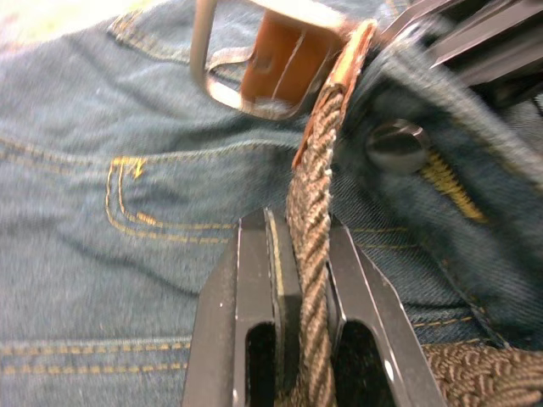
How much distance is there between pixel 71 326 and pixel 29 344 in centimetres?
1.5

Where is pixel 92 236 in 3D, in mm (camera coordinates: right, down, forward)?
(-71, 14, 133)

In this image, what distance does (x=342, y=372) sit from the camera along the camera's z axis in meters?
0.061

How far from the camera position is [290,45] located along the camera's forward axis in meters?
0.093

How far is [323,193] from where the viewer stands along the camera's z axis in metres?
0.067

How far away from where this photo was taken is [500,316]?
0.093 m

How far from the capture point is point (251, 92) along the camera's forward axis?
0.114 meters

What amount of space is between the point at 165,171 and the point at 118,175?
0.022 meters

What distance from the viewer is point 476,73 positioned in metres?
0.085

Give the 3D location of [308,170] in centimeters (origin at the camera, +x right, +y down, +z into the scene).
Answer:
(0.8, -0.7, 7.0)

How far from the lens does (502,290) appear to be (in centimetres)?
9.1

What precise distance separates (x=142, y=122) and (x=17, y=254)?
79 millimetres

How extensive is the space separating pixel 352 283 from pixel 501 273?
57 mm

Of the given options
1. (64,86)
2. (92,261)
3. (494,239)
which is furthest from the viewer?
(64,86)

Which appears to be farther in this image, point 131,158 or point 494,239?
point 131,158

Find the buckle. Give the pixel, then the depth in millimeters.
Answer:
(254, 69), 104 millimeters

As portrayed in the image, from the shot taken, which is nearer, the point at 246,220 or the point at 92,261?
the point at 246,220

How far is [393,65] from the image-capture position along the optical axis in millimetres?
83
